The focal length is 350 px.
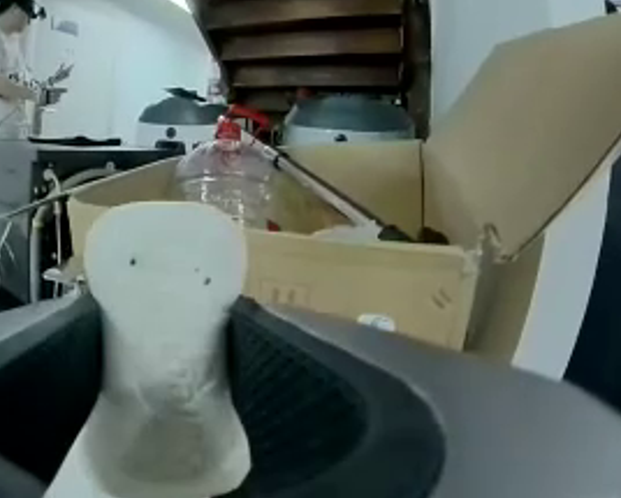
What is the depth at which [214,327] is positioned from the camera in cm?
10.1

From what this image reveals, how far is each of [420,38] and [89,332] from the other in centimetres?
251.9

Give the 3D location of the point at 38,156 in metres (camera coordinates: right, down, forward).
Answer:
(-0.623, -0.183, 0.636)

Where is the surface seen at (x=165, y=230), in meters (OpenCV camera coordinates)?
(-0.041, -0.004, 0.097)

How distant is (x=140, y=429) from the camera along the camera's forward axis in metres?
0.105

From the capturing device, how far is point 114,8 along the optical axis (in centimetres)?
233.6

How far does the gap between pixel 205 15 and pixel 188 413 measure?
2.318 m

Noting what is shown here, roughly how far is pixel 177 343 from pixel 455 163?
1.782ft

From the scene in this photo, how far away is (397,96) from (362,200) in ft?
5.442

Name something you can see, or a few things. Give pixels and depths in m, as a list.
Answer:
- soap (163,348): 0.094 m

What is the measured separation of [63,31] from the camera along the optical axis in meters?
1.935

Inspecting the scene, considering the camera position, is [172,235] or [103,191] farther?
[103,191]

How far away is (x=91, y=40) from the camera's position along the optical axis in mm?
2231

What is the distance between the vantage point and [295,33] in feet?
6.330

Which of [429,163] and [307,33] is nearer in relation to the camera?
[429,163]

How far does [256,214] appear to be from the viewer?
70.2 centimetres

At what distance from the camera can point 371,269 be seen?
1.098 ft

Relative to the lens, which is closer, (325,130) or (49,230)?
(49,230)
